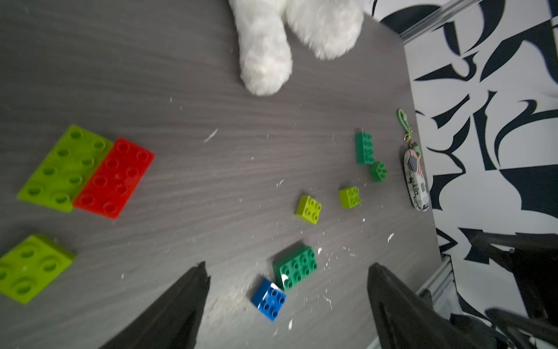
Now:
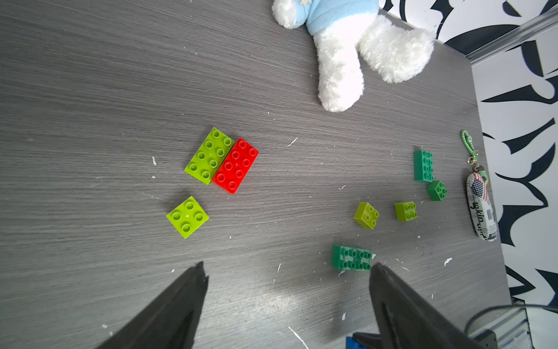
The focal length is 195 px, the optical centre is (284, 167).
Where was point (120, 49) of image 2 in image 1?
out of view
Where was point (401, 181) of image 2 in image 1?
[344, 166]
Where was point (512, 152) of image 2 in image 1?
[438, 126]
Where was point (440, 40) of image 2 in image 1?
[376, 18]
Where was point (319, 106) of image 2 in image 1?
[243, 88]
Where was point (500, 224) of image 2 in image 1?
[431, 193]
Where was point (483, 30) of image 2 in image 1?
[412, 10]
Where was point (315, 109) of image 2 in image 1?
[239, 93]
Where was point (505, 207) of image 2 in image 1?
[434, 177]
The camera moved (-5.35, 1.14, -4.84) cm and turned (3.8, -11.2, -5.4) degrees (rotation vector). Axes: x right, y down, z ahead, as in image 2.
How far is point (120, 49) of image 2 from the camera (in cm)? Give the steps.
In image 1: out of view, so can't triangulate
Depth ~ 22.8 cm
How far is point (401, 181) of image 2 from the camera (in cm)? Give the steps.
In image 1: (344, 166)
Lens distortion: small
Without the rotation = (344, 166) rotated by (-3.8, 11.2, 5.4) degrees = (388, 188)
Parallax in x = 388 - 401 = -13 px
Pixels from centre = 388 - 284 = 104 px
Depth = (focal length * move right - pixels from centre * move ahead) / parallax = (195 * (-5.35) - 104 * (-4.84)) / (-13) = (-1043.25 - (-503.36)) / (-13) = -539.89 / (-13) = 41.5 cm
